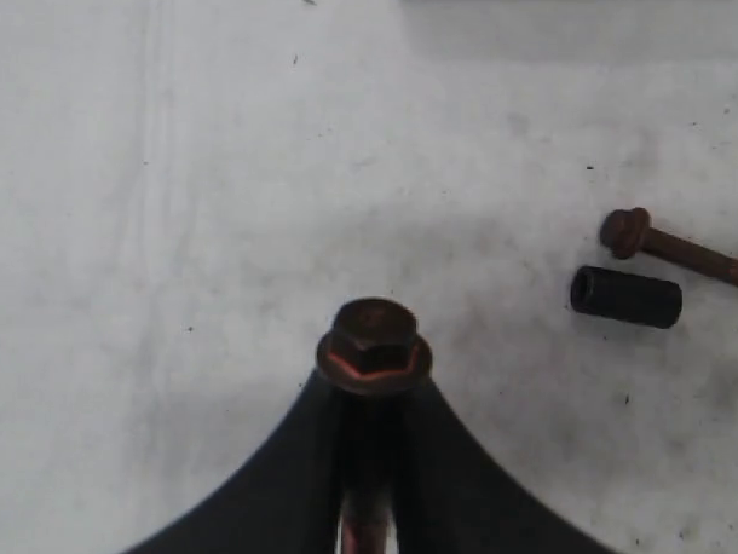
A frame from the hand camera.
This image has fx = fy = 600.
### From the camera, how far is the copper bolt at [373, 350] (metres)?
That's 0.097 m.

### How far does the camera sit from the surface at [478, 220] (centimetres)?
23.0 cm or so.

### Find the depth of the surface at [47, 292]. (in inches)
It's about 8.5 in away.

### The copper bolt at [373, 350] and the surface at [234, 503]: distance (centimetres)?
It comes to 3.4 cm.

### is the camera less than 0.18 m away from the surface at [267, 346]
No

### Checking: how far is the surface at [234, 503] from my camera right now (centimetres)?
It's 7.1 cm away.

